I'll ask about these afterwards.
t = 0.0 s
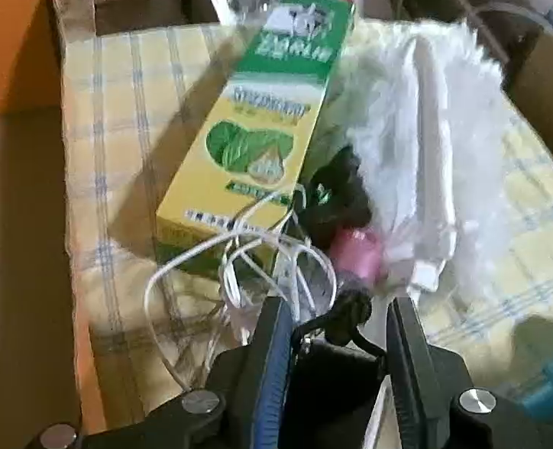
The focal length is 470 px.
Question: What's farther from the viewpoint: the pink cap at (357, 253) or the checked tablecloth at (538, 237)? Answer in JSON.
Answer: {"estimate": "checked tablecloth"}

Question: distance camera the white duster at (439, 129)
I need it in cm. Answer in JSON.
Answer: {"estimate_cm": 24.6}

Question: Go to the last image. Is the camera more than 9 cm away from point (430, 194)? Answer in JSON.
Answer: {"estimate": true}

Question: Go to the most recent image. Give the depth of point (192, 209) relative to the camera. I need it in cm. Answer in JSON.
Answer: {"estimate_cm": 20.8}

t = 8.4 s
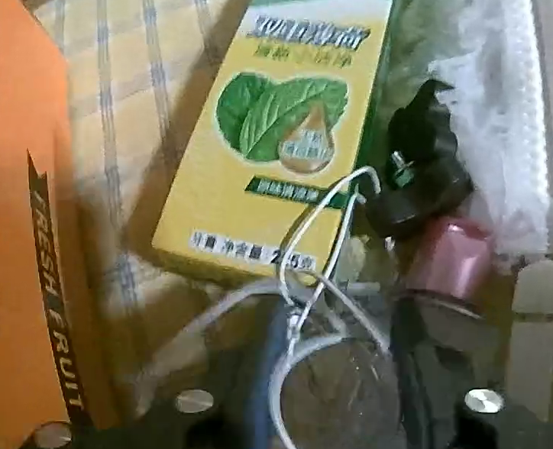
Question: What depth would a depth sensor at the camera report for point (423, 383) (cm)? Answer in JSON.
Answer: {"estimate_cm": 8.5}

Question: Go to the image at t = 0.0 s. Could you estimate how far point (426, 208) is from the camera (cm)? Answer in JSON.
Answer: {"estimate_cm": 23.3}

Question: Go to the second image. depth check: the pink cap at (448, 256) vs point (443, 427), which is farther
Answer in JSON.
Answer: {"estimate": "pink cap at (448, 256)"}

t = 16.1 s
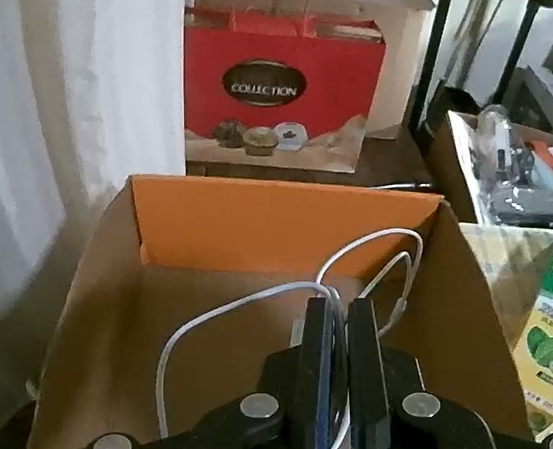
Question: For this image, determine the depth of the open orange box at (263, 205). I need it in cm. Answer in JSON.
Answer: {"estimate_cm": 34.4}

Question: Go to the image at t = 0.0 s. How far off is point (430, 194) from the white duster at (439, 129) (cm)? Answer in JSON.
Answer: {"estimate_cm": 4.0}

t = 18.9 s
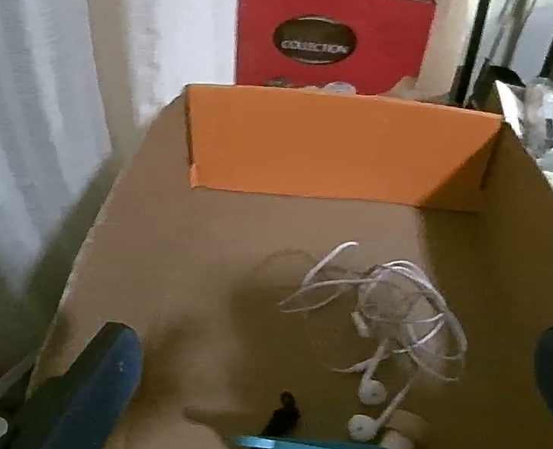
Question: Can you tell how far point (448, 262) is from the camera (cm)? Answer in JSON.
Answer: {"estimate_cm": 33.3}

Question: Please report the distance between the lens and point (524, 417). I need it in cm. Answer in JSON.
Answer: {"estimate_cm": 24.1}

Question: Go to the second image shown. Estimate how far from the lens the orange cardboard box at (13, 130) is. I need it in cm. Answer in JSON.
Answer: {"estimate_cm": 13.8}

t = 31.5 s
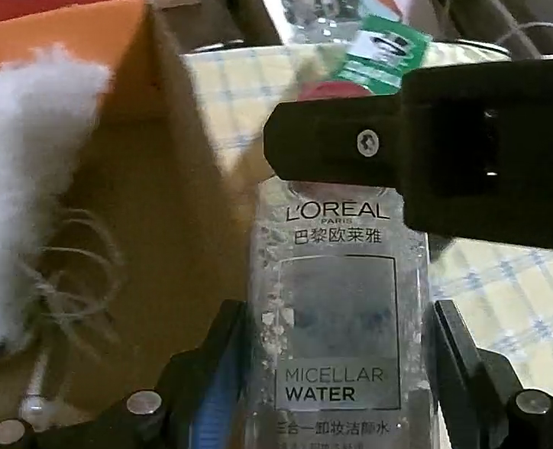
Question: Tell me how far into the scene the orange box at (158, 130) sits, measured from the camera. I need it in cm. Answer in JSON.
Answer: {"estimate_cm": 30.7}

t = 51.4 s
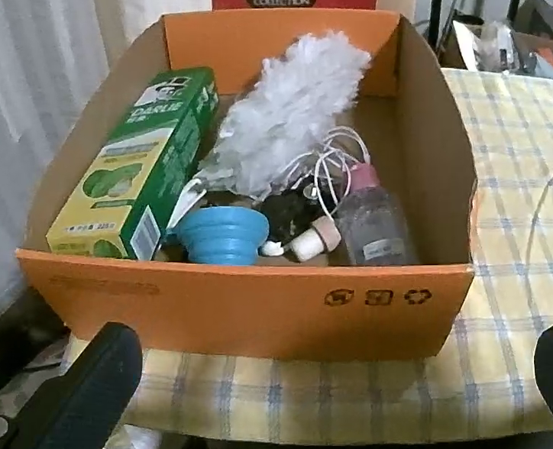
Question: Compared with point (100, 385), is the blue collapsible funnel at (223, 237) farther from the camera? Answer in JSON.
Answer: {"estimate": true}

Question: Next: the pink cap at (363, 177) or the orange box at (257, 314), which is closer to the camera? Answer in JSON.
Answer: {"estimate": "orange box"}

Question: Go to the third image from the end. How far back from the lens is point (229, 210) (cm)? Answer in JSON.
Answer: {"estimate_cm": 36.5}

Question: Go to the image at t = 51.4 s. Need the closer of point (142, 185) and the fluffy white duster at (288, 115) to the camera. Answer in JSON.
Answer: {"estimate": "point (142, 185)"}

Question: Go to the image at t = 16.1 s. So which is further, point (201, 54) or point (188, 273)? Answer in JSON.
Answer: {"estimate": "point (201, 54)"}

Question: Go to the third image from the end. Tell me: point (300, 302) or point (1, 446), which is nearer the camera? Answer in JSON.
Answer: {"estimate": "point (1, 446)"}

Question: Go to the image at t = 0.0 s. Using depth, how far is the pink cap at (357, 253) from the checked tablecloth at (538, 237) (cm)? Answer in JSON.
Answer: {"estimate_cm": 15.1}

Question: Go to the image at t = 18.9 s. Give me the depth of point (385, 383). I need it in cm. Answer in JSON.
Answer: {"estimate_cm": 26.9}

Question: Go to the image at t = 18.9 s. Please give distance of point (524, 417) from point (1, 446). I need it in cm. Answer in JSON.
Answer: {"estimate_cm": 27.6}

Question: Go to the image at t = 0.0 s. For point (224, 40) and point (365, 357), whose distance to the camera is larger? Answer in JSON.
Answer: {"estimate": "point (224, 40)"}

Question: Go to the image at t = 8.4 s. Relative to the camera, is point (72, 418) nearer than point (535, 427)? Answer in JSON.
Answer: {"estimate": false}

